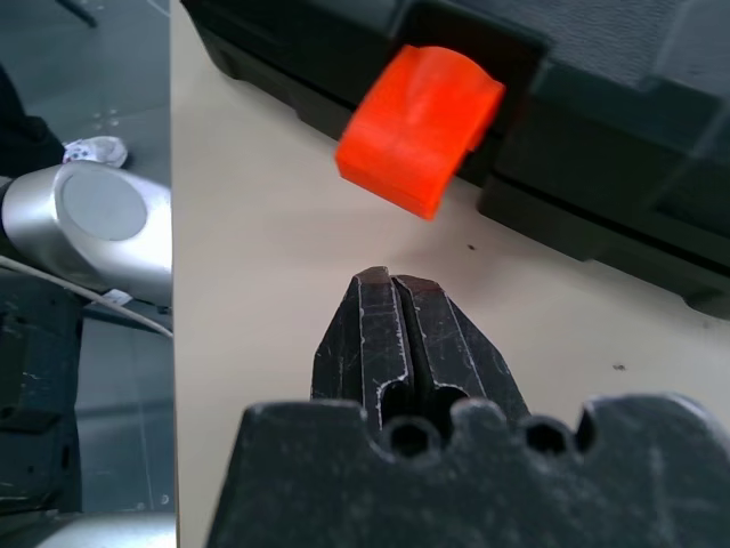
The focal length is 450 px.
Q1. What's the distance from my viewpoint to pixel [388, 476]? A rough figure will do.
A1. Approximately 5 cm.

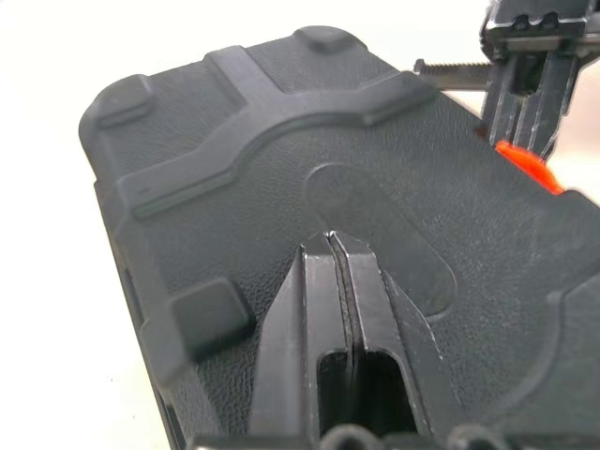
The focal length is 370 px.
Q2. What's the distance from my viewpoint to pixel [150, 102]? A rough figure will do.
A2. Approximately 18 cm.

